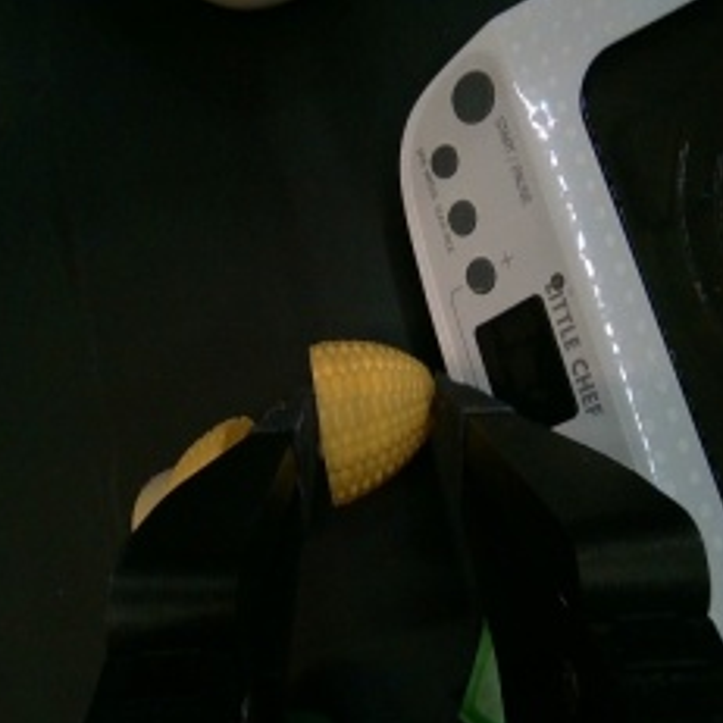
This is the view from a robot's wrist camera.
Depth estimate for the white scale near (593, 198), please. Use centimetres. 13.6 centimetres
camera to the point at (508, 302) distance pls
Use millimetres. 142 millimetres
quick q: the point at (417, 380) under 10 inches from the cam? yes
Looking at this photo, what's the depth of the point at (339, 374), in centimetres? 13.4 centimetres
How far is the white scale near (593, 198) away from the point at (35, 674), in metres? 0.211 metres
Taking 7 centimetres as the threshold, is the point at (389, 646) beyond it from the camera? yes
